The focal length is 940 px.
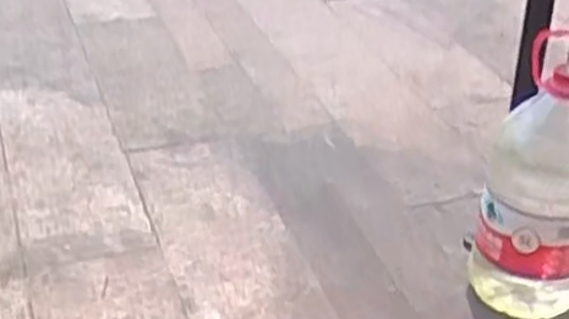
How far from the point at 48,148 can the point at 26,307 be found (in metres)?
0.365

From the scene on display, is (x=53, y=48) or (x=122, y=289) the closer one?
(x=122, y=289)

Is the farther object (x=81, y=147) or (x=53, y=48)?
(x=53, y=48)

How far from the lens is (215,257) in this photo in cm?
130.0

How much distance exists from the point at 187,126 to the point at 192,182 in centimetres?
15.2

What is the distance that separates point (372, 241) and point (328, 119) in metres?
0.335

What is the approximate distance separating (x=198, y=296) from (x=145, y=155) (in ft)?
1.090

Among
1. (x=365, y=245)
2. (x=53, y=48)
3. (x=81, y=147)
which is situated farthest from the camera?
(x=53, y=48)

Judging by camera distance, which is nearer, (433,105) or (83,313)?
(83,313)

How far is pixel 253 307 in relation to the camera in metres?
1.225

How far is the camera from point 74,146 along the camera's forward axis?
1490mm

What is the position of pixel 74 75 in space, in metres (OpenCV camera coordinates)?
(-0.374, -0.150, 1.659)

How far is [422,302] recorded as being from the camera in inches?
49.68

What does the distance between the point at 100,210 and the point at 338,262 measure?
34.7cm

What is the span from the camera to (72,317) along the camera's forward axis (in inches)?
46.10

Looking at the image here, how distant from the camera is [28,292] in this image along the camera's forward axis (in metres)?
1.199

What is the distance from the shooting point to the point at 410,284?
4.226 feet

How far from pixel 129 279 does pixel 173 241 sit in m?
0.106

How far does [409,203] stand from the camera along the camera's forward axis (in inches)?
57.06

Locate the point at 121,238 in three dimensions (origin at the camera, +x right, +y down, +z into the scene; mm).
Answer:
(-228, 112, 1306)

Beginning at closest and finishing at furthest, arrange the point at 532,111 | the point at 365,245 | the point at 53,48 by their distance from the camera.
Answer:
the point at 532,111 → the point at 365,245 → the point at 53,48

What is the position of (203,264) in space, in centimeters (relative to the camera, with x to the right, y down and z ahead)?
(-11.1, 14.5, 128.7)

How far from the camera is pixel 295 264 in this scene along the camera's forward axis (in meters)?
1.291
